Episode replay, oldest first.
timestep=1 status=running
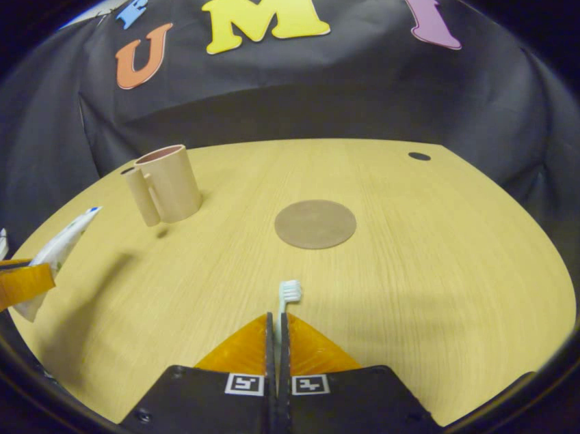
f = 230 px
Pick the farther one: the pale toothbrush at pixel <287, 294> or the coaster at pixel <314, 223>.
the coaster
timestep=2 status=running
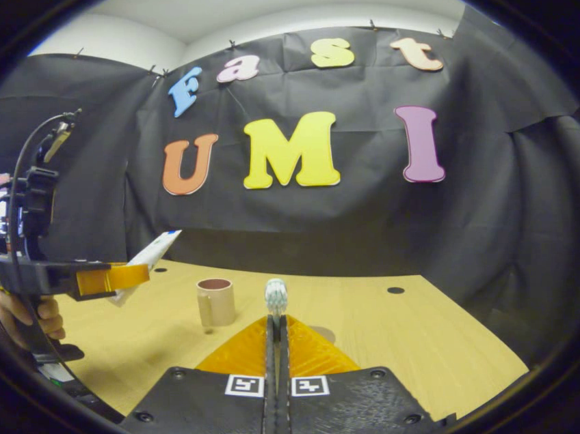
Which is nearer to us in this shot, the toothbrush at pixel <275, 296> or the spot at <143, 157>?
the toothbrush at pixel <275, 296>
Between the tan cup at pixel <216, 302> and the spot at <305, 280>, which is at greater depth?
the spot at <305, 280>
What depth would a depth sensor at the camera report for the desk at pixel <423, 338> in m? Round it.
approximately 0.30 metres
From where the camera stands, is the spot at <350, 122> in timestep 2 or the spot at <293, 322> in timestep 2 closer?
the spot at <293, 322> in timestep 2
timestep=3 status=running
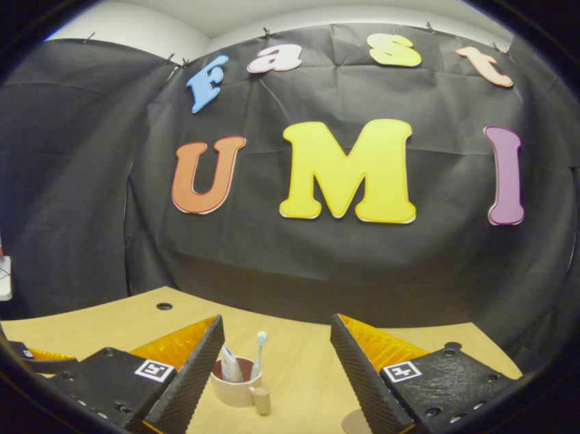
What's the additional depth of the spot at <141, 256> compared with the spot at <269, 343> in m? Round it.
approximately 0.36 metres
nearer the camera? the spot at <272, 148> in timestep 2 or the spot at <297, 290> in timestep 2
the spot at <297, 290> in timestep 2
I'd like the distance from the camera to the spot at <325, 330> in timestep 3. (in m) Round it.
approximately 0.52 metres
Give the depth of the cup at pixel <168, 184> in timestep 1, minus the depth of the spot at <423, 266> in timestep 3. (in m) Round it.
-0.22 metres
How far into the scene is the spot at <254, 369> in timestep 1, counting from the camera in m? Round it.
approximately 0.08 metres
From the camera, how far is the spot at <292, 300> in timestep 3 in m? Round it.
approximately 0.58 metres
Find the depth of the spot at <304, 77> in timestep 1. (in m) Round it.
approximately 0.46 metres
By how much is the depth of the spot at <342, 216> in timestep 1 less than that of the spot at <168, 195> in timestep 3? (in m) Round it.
0.53 metres
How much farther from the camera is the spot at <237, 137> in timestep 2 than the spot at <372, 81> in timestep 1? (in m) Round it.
0.42 metres
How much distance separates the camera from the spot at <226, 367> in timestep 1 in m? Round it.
approximately 0.08 metres
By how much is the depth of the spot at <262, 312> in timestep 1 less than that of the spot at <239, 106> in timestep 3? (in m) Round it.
0.57 metres
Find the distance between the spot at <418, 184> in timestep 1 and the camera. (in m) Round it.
approximately 0.32 metres
